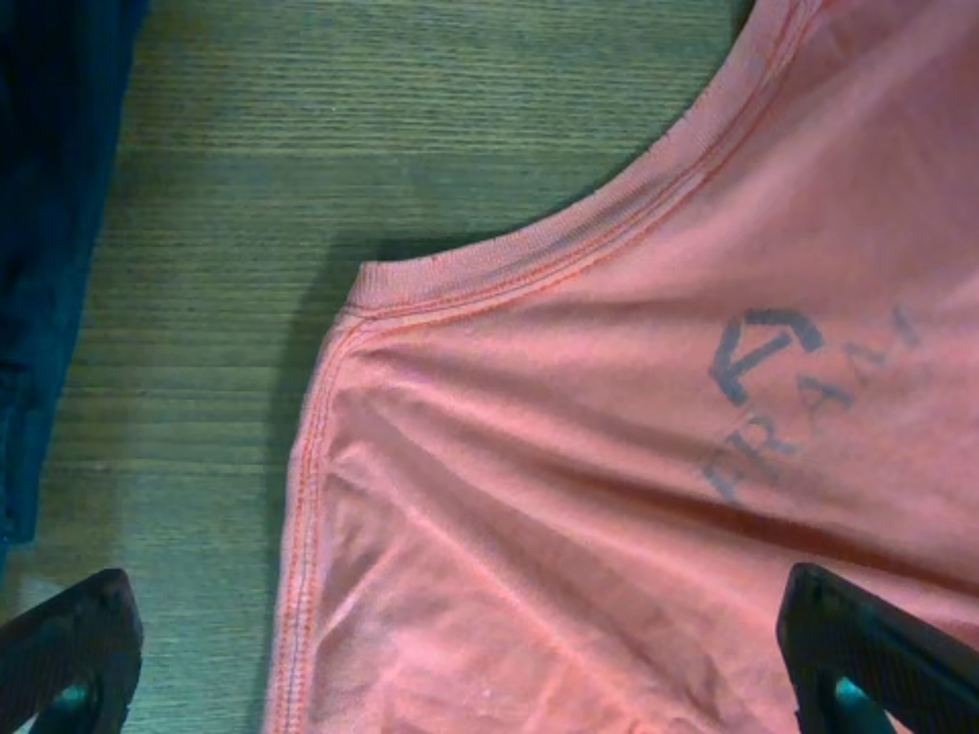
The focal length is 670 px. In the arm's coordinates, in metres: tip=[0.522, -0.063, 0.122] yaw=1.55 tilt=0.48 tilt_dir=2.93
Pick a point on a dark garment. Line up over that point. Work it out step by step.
Dark garment: at (35, 51)
Going straight down, the gripper lands at: (423, 475)
Gap right in the image ≈ -0.103 m
Gap up in the image ≈ 0.116 m
Image right, in the arm's axes = (cos(yaw), sin(yaw)) = (cos(1.55), sin(1.55)) = (0.021, 1.000)
Image up, in the arm's axes = (-sin(yaw), cos(yaw)) = (-1.000, 0.021)
Move = gap right × image right + gap up × image up = -0.103 × (0.021, 1.000) + 0.116 × (-1.000, 0.021) = (-0.118, -0.101) m
Goal = tip + move = (0.522, -0.063) + (-0.118, -0.101) = (0.404, -0.164) m
Length of the move = √((-0.118)² + (-0.101)²) = 0.155 m
Lined up to begin with (within 0.02 m)? 0.155 ≥ 0.02, so no
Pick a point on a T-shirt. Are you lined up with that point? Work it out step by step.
T-shirt: at (755, 374)
Going straight down, the gripper lands at: (423, 475)
Gap right in the image ≈ 0.116 m
Gap up in the image ≈ 0.034 m
Image right, in the arm's axes = (cos(yaw), sin(yaw)) = (cos(1.55), sin(1.55)) = (0.021, 1.000)
Image up, in the arm's axes = (-sin(yaw), cos(yaw)) = (-1.000, 0.021)
Move = gap right × image right + gap up × image up = 0.116 × (0.021, 1.000) + 0.034 × (-1.000, 0.021) = (-0.032, 0.117) m
Goal = tip + move = (0.522, -0.063) + (-0.032, 0.117) = (0.490, 0.054) m
Length of the move = √((-0.032)² + 0.117²) = 0.121 m
Lined up (within 0.02 m)? 0.121 ≥ 0.02, so no
